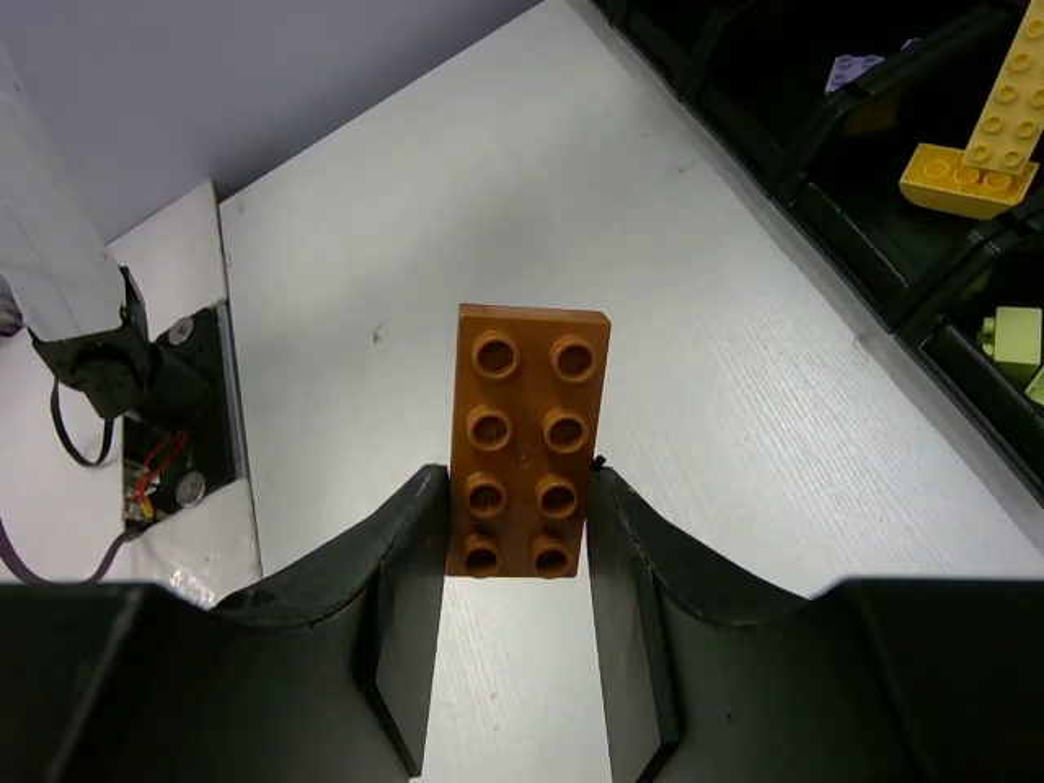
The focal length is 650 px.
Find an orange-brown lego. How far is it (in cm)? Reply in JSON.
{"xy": [530, 366], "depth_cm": 13.3}
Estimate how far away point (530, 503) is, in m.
0.144
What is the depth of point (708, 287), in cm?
43.9
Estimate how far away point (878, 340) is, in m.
0.383
